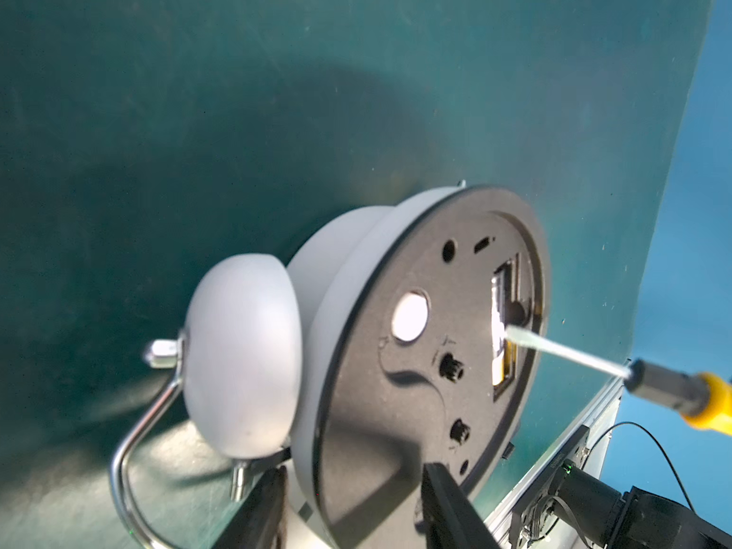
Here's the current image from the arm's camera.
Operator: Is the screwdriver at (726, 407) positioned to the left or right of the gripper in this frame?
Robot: Right.
